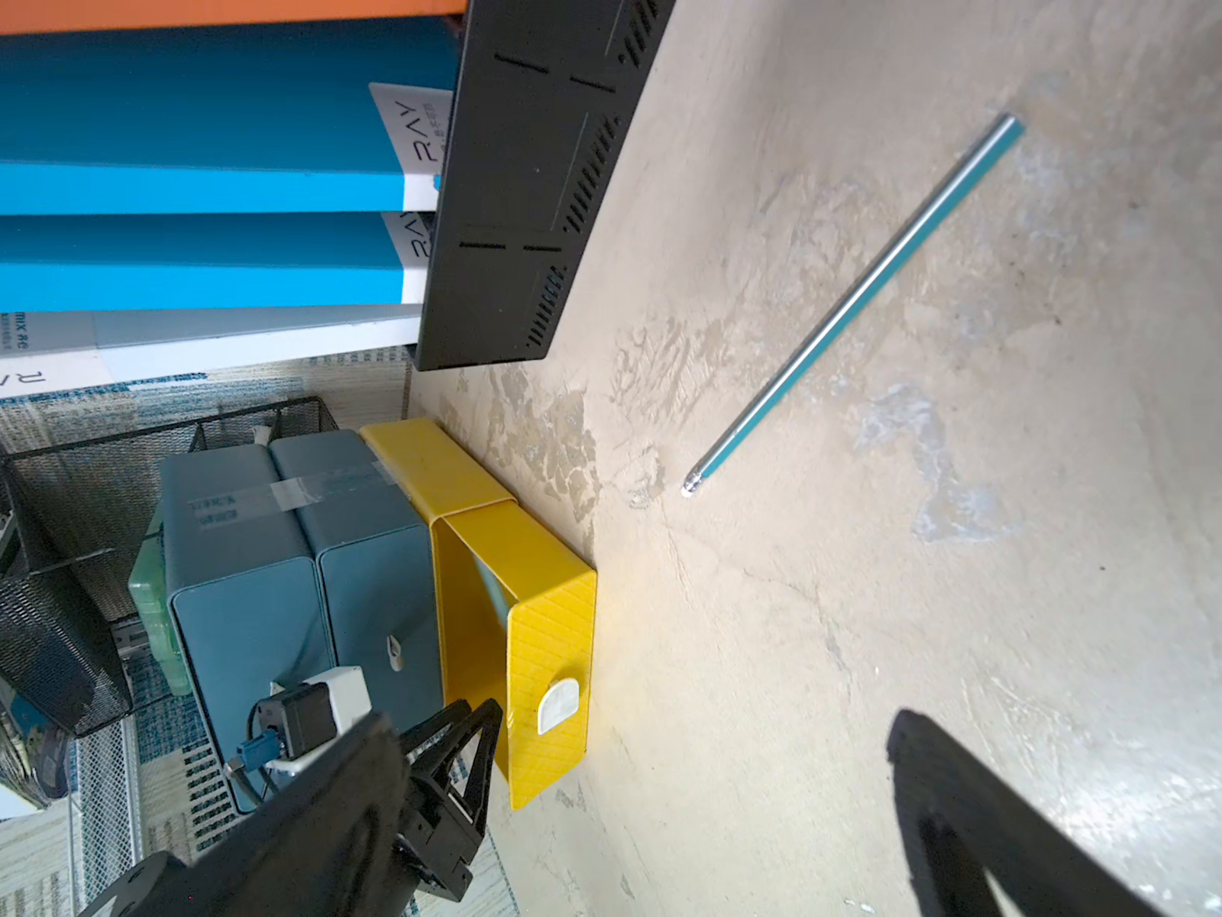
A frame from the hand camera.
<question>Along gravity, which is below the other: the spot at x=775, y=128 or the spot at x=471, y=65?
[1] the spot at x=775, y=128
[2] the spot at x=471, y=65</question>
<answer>1</answer>
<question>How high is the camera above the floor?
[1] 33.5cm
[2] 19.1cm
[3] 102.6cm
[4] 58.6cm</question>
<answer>2</answer>
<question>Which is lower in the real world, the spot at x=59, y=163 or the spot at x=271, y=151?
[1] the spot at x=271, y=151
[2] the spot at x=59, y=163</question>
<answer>1</answer>
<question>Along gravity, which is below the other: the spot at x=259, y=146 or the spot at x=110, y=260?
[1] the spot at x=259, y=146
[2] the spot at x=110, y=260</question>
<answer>1</answer>
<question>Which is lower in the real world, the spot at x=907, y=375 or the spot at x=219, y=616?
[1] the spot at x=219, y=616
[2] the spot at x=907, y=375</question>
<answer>2</answer>
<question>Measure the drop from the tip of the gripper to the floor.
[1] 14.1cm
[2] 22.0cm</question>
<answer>1</answer>
